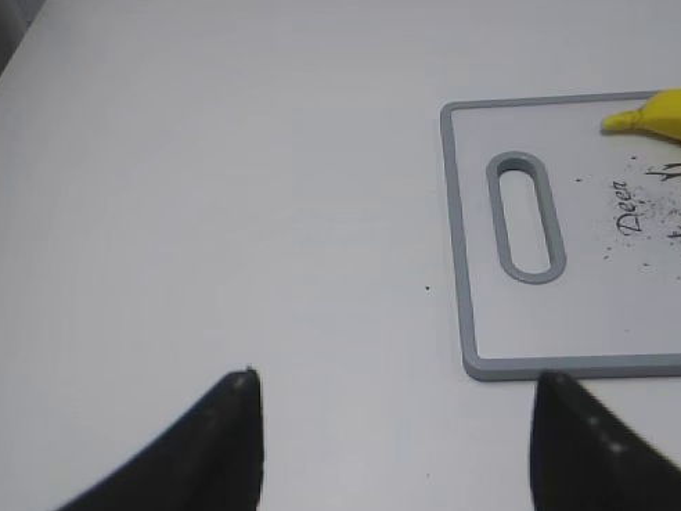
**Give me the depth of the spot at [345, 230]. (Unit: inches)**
The depth is 17.5 inches.

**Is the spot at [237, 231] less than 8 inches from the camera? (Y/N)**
N

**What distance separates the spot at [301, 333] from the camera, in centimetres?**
40.1 centimetres or so.

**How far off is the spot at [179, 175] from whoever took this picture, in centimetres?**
It's 49.4 centimetres away.

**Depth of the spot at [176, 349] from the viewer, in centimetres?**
Approximately 40.3 centimetres.

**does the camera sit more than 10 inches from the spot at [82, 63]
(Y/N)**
Y

